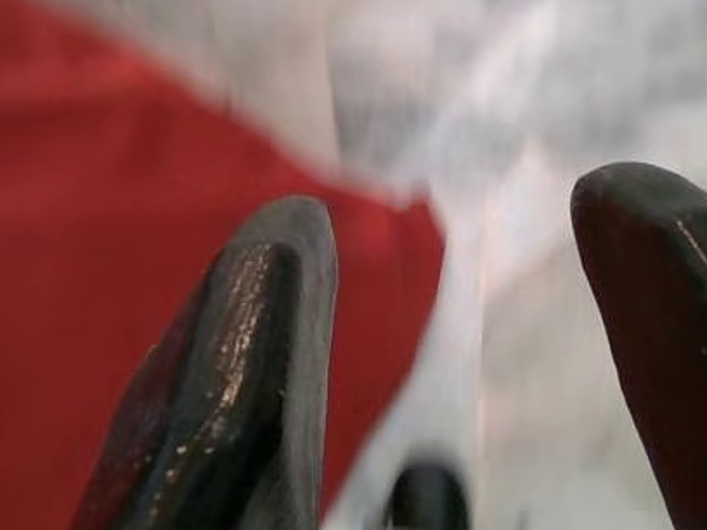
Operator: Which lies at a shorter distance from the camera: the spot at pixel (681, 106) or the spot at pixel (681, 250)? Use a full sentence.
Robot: In the depth comparison of the spot at pixel (681, 106) and the spot at pixel (681, 250), the closer one is the spot at pixel (681, 250).
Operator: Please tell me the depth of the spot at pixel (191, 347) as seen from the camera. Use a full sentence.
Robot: The z-distance from the camera to the spot at pixel (191, 347) is 6.5 centimeters.
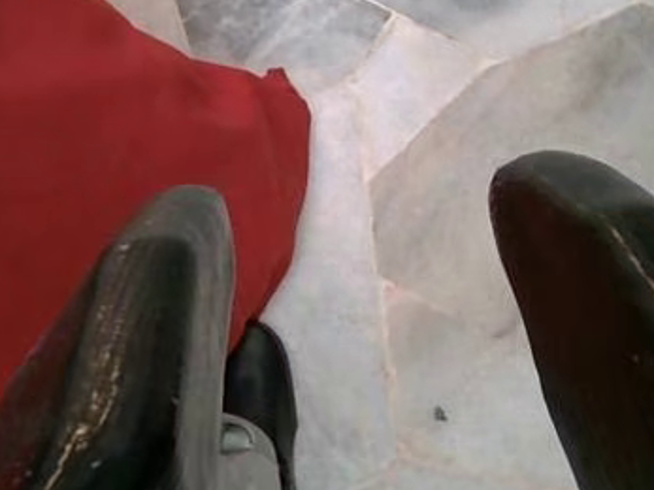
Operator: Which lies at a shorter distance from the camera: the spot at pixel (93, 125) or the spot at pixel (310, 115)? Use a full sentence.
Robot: In the depth comparison of the spot at pixel (93, 125) and the spot at pixel (310, 115), the closer one is the spot at pixel (93, 125).
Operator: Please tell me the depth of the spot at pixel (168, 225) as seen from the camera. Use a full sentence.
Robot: The z-distance from the camera to the spot at pixel (168, 225) is 7.7 centimeters.
